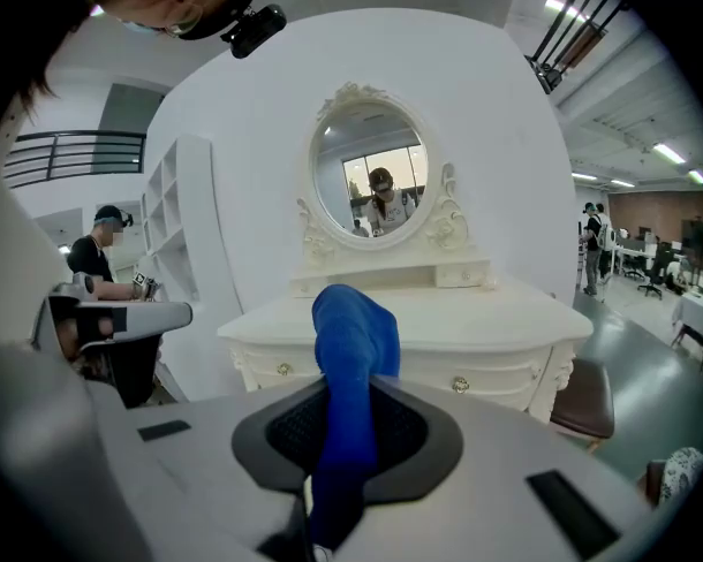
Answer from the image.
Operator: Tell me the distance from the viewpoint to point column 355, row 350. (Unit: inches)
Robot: Maybe 3.9 inches.
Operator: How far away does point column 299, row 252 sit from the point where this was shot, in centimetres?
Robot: Roughly 78.9 centimetres.
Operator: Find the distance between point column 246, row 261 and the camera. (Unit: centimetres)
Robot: Around 93.5 centimetres.
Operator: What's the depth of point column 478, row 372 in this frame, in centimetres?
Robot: Around 24.3 centimetres.
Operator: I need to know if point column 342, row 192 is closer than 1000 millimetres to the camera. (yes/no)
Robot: Yes.
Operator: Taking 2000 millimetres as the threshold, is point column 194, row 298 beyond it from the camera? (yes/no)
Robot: No.
